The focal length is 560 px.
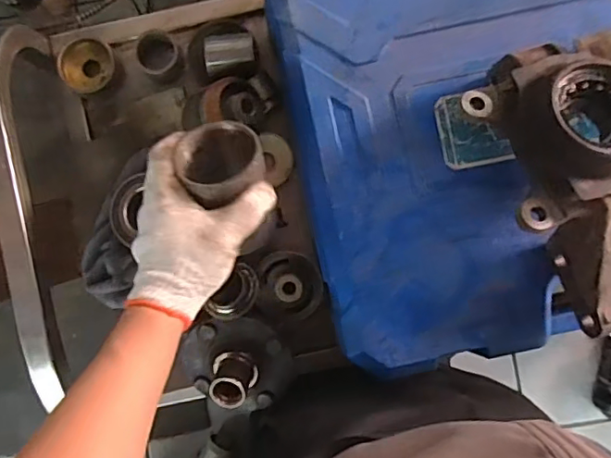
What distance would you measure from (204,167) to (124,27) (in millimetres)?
285

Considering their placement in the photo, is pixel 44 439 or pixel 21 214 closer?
pixel 44 439

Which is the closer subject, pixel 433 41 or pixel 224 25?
pixel 433 41

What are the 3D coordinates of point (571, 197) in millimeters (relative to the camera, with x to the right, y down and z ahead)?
(196, -24, 428)

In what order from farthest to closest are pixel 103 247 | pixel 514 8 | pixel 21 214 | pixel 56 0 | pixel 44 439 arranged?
pixel 56 0, pixel 103 247, pixel 514 8, pixel 21 214, pixel 44 439

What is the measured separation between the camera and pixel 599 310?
0.47 m

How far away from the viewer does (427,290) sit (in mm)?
513

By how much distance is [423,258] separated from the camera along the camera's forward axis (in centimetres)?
51.5

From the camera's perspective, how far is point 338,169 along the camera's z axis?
1.654 feet

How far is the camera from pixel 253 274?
57.3 cm

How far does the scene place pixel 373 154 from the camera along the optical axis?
510 mm

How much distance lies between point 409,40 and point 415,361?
293 mm

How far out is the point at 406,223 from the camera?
51.5 centimetres

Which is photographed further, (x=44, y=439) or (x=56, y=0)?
(x=56, y=0)

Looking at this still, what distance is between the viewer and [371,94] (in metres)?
0.51

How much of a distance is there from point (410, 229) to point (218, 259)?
0.19 meters

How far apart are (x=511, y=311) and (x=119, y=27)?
52.9cm

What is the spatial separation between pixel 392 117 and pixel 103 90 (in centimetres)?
33.4

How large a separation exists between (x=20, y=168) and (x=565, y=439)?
1.528 ft

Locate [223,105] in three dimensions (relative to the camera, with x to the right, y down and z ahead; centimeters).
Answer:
(-8.2, -12.4, 54.5)

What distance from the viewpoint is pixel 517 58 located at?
0.46 meters

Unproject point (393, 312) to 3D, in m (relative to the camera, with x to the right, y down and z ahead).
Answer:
(0.078, 0.074, 0.508)

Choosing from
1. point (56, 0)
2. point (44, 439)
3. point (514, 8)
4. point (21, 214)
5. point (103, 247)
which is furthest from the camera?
point (56, 0)
